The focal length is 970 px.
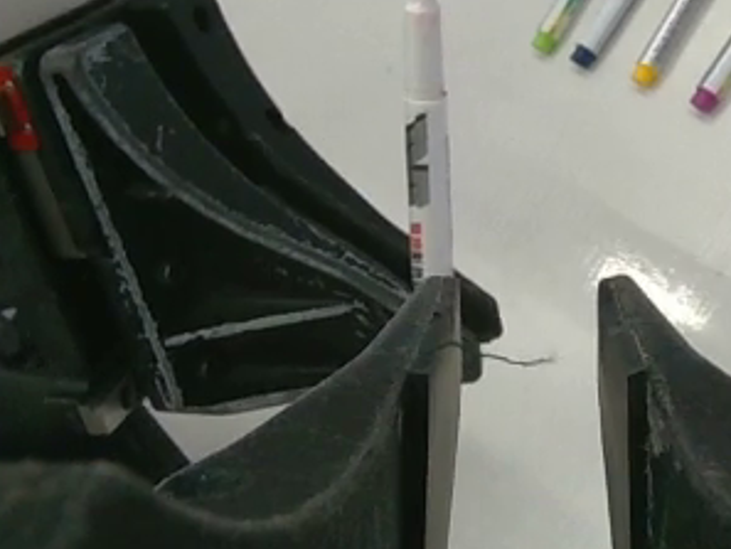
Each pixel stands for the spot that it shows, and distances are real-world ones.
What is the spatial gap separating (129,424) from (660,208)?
0.975 feet

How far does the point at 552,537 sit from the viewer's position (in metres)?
0.375

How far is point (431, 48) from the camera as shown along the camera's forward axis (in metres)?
0.209

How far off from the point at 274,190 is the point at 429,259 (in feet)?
0.141

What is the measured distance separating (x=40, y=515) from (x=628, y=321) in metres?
0.090

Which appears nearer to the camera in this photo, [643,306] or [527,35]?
[643,306]

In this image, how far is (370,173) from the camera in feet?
1.613

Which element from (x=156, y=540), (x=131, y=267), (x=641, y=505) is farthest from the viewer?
(x=131, y=267)

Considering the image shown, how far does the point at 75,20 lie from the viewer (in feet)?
0.755

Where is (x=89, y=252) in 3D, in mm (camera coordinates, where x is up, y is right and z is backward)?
(6, -63, -239)

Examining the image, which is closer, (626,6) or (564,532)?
(564,532)

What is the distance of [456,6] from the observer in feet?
1.602

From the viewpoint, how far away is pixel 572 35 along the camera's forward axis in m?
0.435

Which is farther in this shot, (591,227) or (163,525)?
(591,227)

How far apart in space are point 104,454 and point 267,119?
30.9 cm

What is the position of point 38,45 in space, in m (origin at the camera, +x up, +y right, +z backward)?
(0.051, -0.071, -0.223)

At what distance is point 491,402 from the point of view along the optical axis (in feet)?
1.344

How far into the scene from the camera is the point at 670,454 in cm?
7.9

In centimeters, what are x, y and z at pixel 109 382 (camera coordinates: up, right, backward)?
(-2.6, -6.1, -25.4)

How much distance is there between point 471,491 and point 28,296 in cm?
21.7

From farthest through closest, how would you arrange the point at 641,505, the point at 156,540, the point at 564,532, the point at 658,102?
the point at 658,102, the point at 564,532, the point at 641,505, the point at 156,540

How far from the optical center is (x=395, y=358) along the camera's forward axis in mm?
109

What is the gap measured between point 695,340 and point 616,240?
5.6 centimetres
